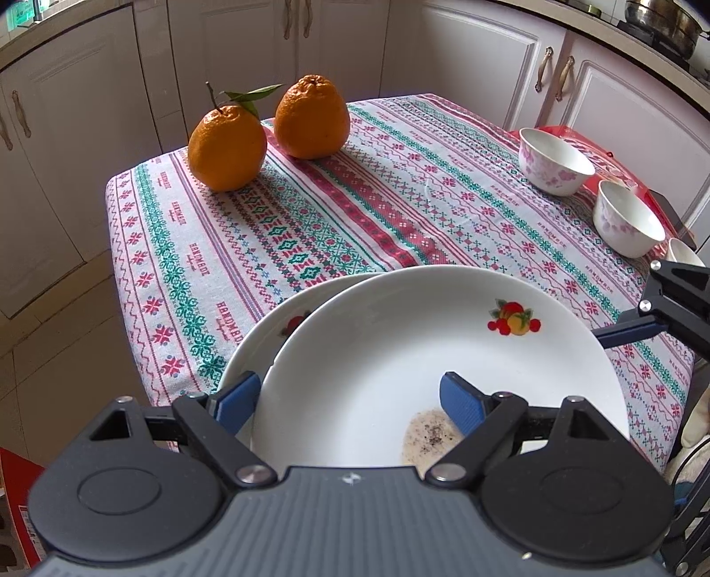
the spot at pixel (x=480, y=202) camera range: 12.6 in
the spot at pixel (x=216, y=278) camera distance: 9.1 in
far object the spot at pixel (x=388, y=361) vs the spot at pixel (x=140, y=259): The spot at pixel (x=140, y=259)
the spot at pixel (x=325, y=430) camera depth: 5.7 in
the spot at pixel (x=233, y=137) depth: 9.9 in
measured depth of the spot at pixel (x=295, y=167): 12.8 in
